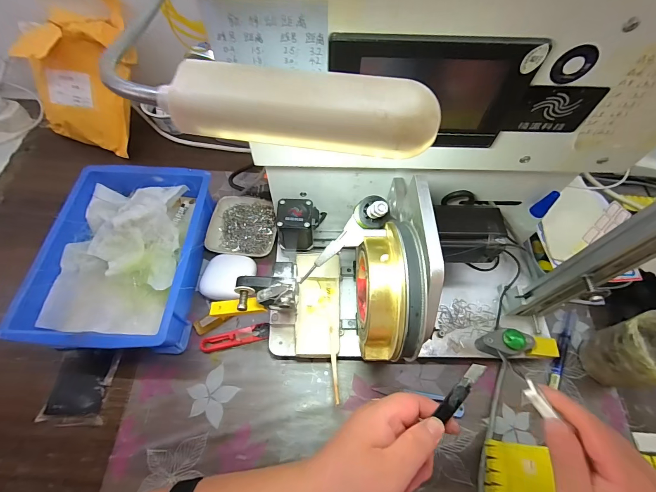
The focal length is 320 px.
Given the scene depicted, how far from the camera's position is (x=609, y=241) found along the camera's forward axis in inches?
10.65

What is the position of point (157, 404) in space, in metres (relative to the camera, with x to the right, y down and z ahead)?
(-0.200, 0.186, 0.376)

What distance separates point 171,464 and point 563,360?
473 mm

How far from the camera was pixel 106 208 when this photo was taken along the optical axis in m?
0.450

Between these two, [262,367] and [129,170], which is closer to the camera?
[262,367]

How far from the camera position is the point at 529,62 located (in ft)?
0.671

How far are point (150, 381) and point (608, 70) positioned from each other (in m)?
0.522

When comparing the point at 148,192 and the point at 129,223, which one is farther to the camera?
the point at 148,192

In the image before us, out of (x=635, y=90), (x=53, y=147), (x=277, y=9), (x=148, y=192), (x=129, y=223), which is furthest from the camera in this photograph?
(x=53, y=147)

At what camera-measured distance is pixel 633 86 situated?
0.223m

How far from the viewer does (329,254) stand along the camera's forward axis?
0.923 feet

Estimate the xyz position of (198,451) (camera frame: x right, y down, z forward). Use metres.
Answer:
(-0.143, 0.226, 0.352)

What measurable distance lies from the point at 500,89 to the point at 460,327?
0.280 metres

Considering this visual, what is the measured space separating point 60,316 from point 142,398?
0.476ft

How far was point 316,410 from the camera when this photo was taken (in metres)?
0.378

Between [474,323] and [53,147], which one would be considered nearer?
[474,323]

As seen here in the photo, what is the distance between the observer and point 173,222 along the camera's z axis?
1.538ft

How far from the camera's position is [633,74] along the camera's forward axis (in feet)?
0.708

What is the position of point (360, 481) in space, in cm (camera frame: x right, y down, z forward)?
(2.3, 16.6, 22.5)

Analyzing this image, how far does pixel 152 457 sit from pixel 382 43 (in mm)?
448

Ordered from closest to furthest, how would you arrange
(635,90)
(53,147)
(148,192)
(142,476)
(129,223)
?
(635,90)
(142,476)
(129,223)
(148,192)
(53,147)

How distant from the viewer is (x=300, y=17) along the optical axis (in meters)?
0.188

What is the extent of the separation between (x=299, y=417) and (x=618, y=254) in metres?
0.354
